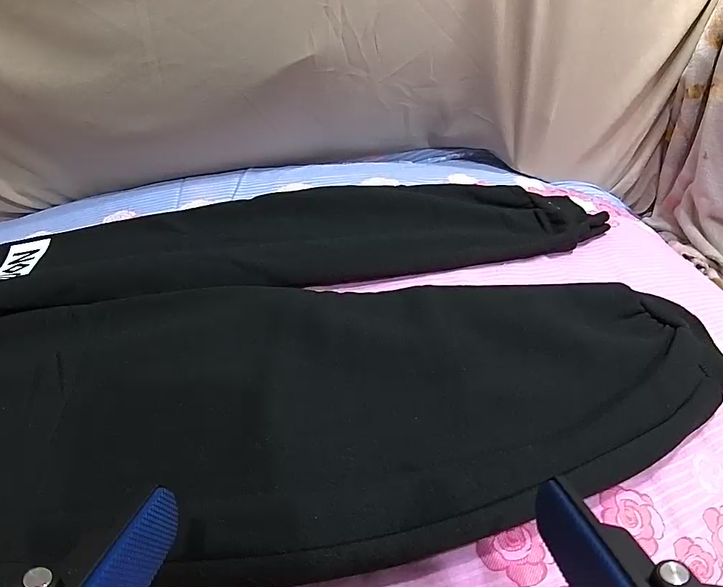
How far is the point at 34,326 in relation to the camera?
0.693ft

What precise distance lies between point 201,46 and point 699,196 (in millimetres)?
613

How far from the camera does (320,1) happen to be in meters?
0.367

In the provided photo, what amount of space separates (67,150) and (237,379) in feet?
1.333

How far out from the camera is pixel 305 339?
20.9 cm

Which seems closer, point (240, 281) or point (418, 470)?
point (418, 470)

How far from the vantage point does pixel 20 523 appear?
0.120 metres

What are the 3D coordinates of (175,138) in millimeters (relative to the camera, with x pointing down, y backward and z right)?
(-176, -432, -200)

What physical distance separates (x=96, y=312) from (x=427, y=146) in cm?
46.6

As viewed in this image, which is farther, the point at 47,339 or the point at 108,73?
the point at 108,73

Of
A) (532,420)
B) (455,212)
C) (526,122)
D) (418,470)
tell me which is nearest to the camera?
(418,470)

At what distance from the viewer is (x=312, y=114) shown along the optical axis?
18.39 inches

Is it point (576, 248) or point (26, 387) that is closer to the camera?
point (26, 387)

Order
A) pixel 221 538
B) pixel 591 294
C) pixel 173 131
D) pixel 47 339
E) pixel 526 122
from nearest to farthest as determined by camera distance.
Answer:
pixel 221 538, pixel 47 339, pixel 591 294, pixel 173 131, pixel 526 122

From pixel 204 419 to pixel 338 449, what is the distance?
59 mm

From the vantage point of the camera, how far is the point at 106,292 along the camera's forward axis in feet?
0.783

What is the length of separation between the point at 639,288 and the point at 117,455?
1.217ft

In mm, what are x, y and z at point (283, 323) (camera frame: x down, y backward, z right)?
(15, -215, -38)

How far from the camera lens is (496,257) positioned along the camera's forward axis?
0.987 ft

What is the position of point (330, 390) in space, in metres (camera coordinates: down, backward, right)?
(0.042, -0.188, -0.014)

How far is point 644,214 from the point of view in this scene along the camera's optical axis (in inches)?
21.90

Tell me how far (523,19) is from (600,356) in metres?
0.416

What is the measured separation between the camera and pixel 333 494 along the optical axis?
0.483 ft
